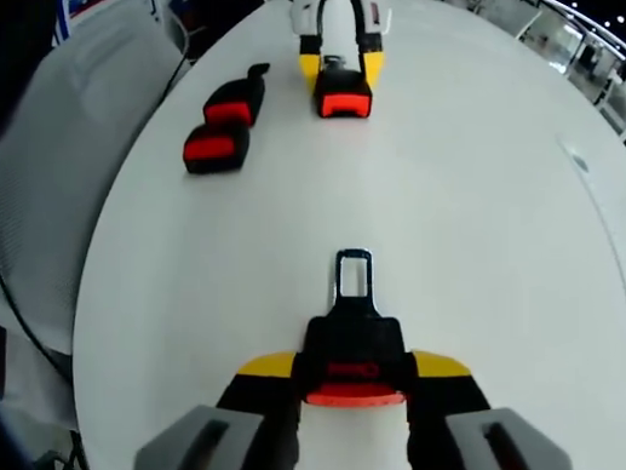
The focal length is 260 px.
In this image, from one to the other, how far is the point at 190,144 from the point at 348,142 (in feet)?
0.431

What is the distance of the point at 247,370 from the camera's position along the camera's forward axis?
0.283 feet

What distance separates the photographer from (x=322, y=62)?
11.14 inches

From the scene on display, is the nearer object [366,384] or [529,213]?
[366,384]

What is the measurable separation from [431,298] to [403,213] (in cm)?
6.3

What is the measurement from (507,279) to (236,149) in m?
0.223

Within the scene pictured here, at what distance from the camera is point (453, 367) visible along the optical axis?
0.258ft

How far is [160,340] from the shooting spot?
13.5 cm

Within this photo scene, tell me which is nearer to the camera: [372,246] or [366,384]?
[366,384]

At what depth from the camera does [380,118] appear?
0.228 m

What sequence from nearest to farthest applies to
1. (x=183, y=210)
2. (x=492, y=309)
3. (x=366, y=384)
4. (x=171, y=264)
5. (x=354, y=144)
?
(x=366, y=384)
(x=492, y=309)
(x=171, y=264)
(x=183, y=210)
(x=354, y=144)

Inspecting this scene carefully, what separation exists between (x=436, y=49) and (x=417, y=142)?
0.345m

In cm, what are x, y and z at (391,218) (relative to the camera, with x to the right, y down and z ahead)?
(5.4, -1.2, 17.1)

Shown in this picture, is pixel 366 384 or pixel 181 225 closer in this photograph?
pixel 366 384

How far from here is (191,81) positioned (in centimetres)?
29.6

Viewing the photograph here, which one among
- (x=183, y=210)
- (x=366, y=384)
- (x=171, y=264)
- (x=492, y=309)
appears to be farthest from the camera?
(x=183, y=210)

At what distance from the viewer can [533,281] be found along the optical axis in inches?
5.52

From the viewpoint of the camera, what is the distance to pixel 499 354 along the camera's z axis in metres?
0.119

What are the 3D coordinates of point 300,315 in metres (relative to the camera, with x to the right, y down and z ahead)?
(-0.008, 0.046, 0.142)

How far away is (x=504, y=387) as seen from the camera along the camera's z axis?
108 millimetres

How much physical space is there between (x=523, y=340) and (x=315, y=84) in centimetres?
29.3

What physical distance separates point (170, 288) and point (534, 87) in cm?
70.6

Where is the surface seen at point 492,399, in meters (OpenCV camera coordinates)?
(0.109, 0.104, 0.106)
